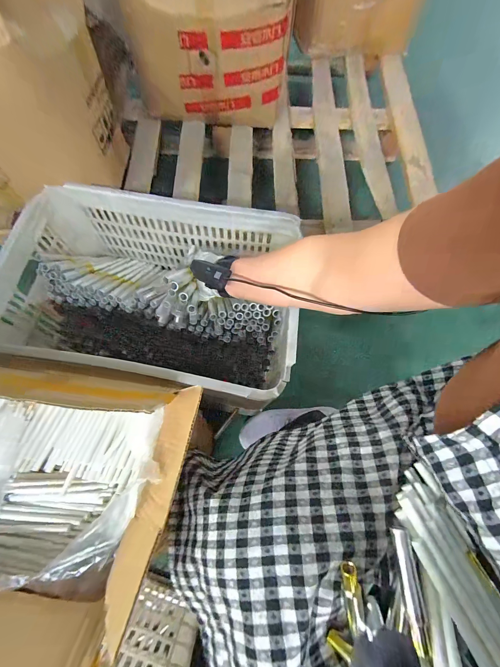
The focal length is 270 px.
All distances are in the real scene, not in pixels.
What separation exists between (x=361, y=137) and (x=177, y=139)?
22.88 inches

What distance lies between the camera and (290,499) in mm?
244

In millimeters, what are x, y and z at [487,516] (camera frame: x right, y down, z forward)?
(153, 120, 165)

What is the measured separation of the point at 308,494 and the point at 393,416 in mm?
137

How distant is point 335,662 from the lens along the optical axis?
0.20 meters

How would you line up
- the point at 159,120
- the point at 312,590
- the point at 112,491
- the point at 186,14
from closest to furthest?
the point at 312,590 → the point at 112,491 → the point at 186,14 → the point at 159,120

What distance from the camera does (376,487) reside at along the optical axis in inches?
9.88

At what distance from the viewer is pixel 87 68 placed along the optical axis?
55.5cm

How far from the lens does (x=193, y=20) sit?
0.63 metres

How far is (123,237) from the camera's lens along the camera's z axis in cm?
63.1

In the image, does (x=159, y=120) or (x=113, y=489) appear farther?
(x=159, y=120)

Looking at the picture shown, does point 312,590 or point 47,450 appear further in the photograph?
point 47,450

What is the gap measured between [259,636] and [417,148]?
1234 mm

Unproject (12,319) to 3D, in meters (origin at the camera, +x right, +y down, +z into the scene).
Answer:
(-0.437, -0.019, 0.477)

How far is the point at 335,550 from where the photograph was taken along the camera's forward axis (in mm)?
212

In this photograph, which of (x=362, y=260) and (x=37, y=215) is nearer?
(x=362, y=260)

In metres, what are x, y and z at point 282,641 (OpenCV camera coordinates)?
(0.025, 0.239, 0.181)

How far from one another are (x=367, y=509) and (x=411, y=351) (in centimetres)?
46.3

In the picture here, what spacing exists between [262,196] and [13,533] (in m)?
1.15

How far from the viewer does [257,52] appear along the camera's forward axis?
68.9 centimetres

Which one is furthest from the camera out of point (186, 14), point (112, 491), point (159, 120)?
point (159, 120)

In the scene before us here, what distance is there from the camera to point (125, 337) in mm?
590

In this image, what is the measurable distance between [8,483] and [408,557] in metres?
0.54
